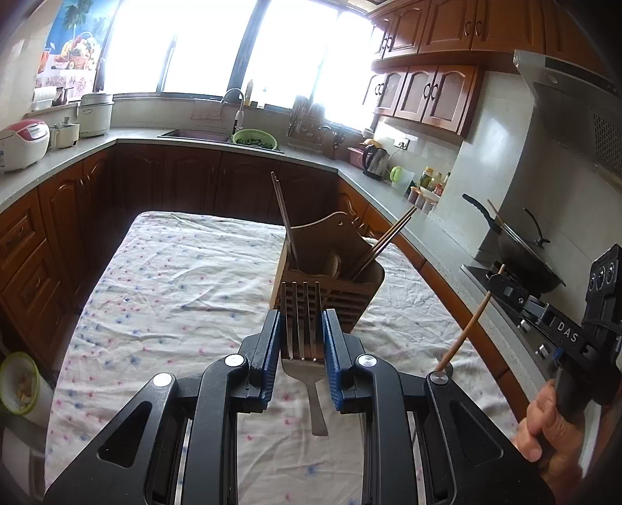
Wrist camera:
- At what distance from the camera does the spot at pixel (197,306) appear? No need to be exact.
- 35 centimeters
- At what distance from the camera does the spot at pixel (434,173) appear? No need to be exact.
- 128 centimeters
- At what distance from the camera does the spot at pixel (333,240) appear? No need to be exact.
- 36 centimeters
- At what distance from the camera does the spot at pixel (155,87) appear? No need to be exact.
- 139 centimeters
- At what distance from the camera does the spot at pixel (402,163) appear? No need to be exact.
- 161 centimeters
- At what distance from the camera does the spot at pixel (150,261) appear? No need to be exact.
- 40 centimeters
